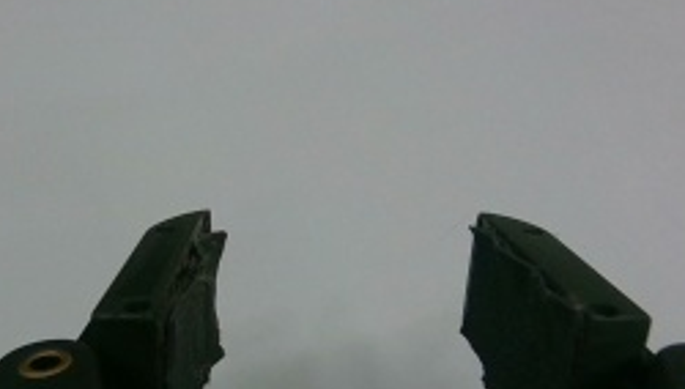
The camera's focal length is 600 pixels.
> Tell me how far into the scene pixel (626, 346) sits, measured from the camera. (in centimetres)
It's about 7.6 cm away.
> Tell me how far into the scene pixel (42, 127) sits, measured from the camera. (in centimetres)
It's about 23.2 cm away.
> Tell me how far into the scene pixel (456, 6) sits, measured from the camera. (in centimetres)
It's about 31.9 cm away.
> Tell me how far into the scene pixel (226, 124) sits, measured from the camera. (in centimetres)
It's about 24.2 cm away.
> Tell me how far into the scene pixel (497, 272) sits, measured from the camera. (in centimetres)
It's about 9.7 cm away.
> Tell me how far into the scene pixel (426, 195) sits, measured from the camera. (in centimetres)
It's about 22.1 cm away.
